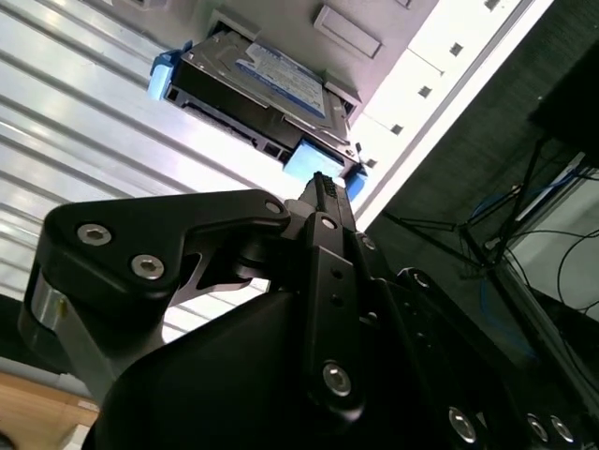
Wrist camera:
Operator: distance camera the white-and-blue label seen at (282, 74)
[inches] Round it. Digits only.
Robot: 9
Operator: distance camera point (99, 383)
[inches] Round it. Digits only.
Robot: 3
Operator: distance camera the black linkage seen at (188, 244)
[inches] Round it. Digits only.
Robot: 4
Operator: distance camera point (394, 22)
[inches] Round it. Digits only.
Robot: 11
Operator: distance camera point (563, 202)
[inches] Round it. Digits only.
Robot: 46
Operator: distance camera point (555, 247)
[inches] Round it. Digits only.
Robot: 50
